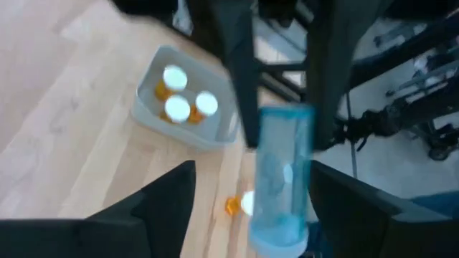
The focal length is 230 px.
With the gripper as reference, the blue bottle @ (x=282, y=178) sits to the right.
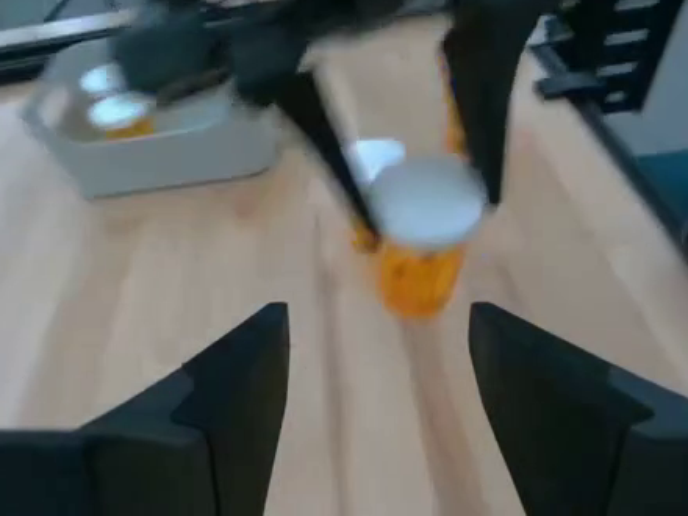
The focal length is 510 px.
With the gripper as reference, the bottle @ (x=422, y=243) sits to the right.
